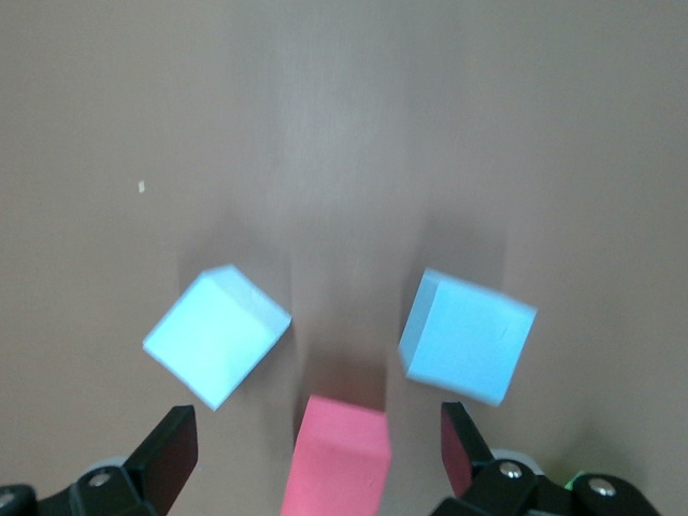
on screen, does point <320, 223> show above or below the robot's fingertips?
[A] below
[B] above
B

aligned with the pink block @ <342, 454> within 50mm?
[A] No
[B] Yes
A

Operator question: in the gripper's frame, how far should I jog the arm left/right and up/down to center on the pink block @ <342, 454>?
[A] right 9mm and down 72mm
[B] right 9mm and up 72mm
A

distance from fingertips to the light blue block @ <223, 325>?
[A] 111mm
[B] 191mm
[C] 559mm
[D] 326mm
A

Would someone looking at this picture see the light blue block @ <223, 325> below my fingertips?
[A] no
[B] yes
A

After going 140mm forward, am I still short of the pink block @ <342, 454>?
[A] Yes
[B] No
B

